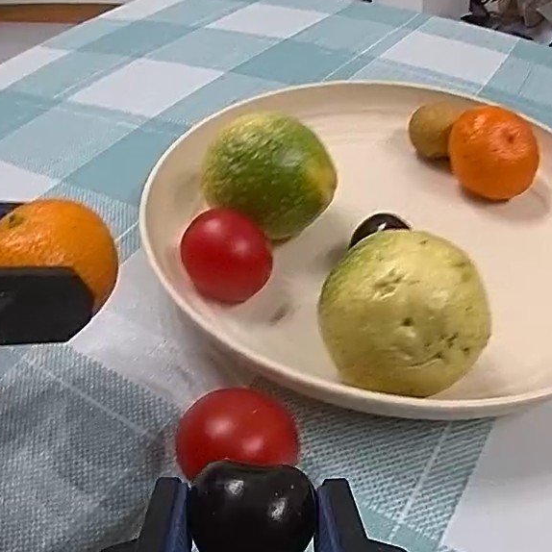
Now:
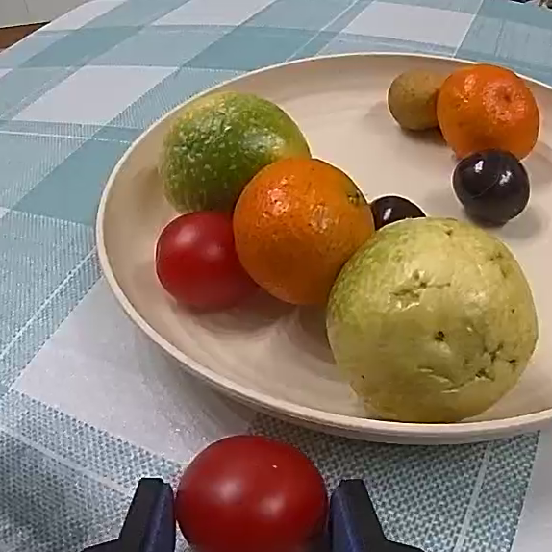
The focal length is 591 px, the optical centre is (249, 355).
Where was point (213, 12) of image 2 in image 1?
[264, 22]
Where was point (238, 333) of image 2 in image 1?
[248, 308]
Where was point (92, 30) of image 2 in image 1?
[150, 23]
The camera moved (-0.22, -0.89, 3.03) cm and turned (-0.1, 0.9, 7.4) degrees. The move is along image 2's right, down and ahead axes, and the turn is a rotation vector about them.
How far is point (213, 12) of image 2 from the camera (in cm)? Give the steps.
In image 1: (264, 22)
Lens distortion: too large to triangulate
Estimated depth ≈ 39.0 cm
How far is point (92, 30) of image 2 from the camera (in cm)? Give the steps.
In image 1: (150, 23)
Lens distortion: too large to triangulate
Estimated depth ≈ 40.4 cm
